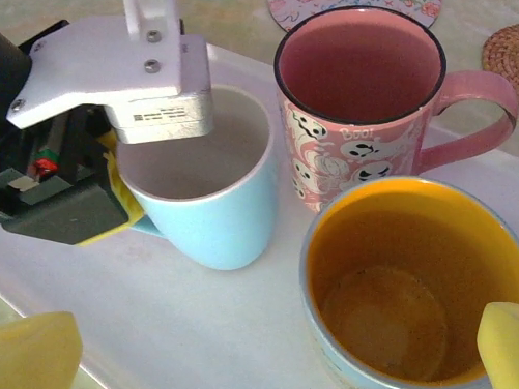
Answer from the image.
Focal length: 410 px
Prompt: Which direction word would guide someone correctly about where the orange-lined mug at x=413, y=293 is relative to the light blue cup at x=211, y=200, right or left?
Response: right

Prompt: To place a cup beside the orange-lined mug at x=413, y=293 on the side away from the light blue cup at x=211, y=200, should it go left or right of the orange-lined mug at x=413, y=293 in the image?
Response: right

